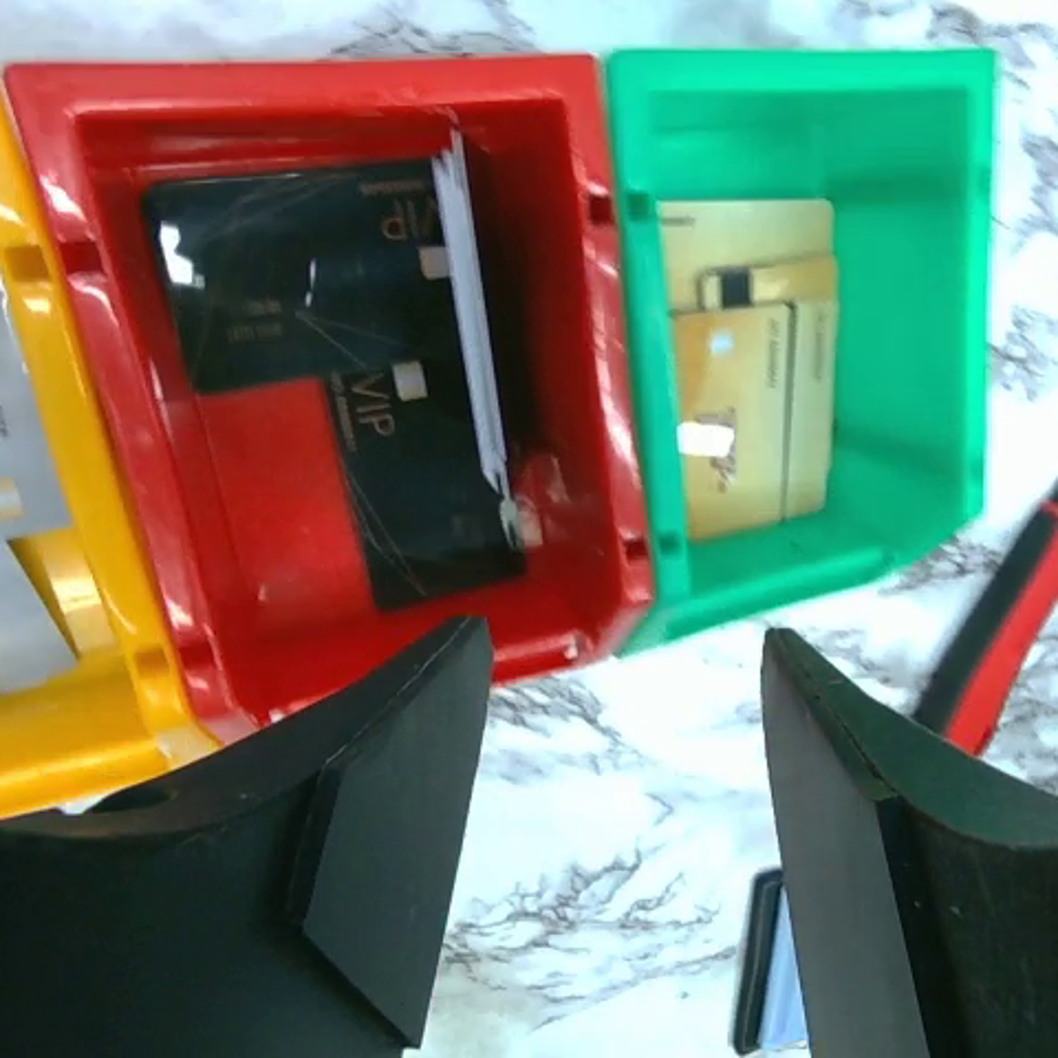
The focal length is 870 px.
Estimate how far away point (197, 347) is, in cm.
23.5
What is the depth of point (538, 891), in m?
0.356
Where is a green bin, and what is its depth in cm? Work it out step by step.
Position in the image: (880, 133)
Edges: (801, 51), (801, 598)
Size in pixels = 598 - 51 = 547 px
Real size ~ 17.3 cm
Depth = focal length * real size / size in pixels = 870 * 17.3 / 547 = 27.5 cm
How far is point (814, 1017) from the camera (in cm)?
9.9
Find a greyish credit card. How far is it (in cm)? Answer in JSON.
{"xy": [3, 644], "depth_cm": 24.6}
